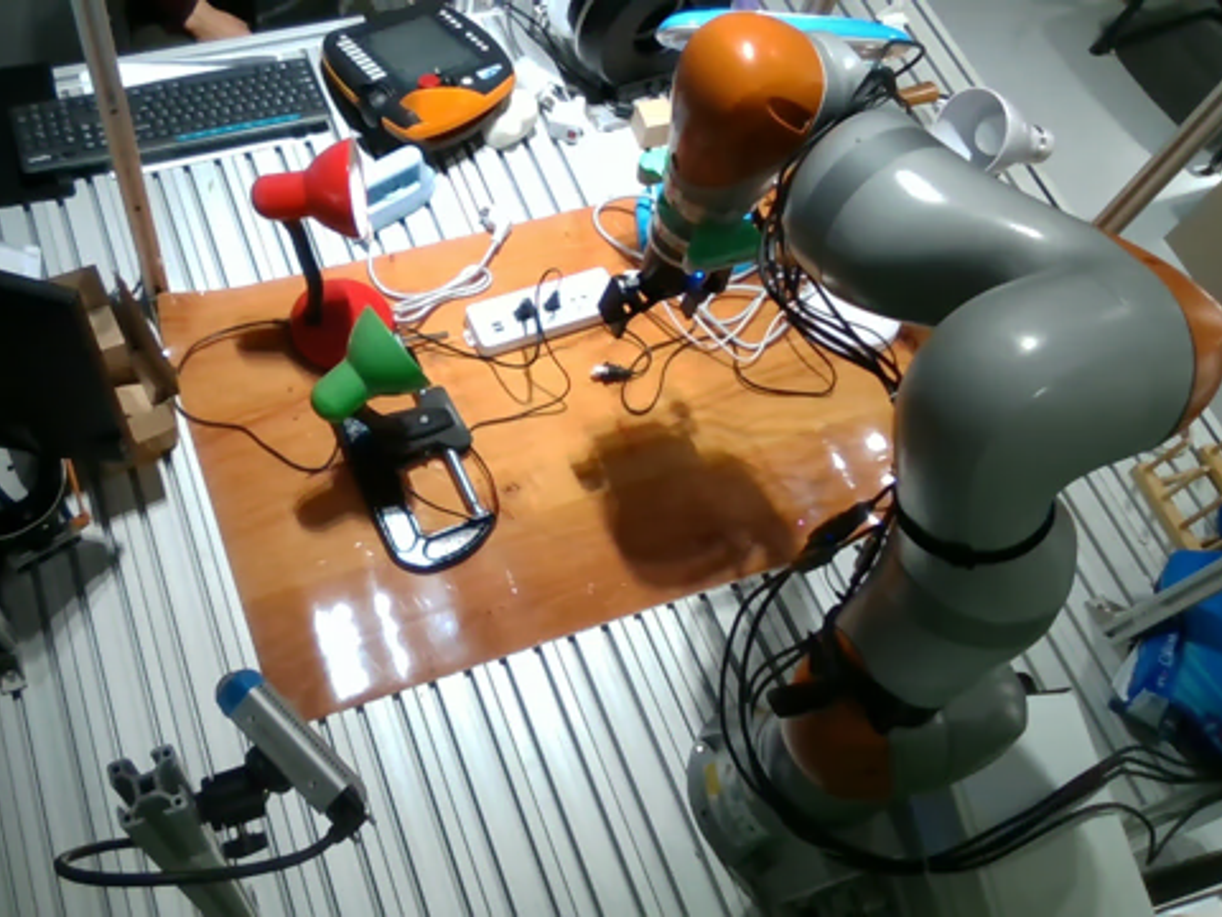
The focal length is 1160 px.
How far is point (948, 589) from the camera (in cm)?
83.0
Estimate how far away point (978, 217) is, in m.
0.80
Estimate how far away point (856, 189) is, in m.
0.83
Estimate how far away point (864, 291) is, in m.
0.85
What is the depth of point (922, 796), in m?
0.95
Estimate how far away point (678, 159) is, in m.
1.06
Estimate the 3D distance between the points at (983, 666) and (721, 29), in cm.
54.6
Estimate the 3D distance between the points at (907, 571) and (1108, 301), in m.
0.24
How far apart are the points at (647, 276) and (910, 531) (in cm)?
48.0
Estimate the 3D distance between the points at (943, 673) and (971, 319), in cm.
29.5
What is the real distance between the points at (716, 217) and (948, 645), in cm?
45.2
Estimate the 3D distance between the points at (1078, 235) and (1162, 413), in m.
0.14
